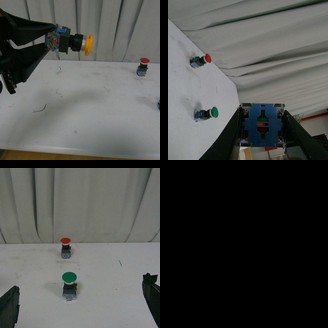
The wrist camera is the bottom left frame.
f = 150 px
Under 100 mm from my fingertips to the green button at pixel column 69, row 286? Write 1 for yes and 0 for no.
0
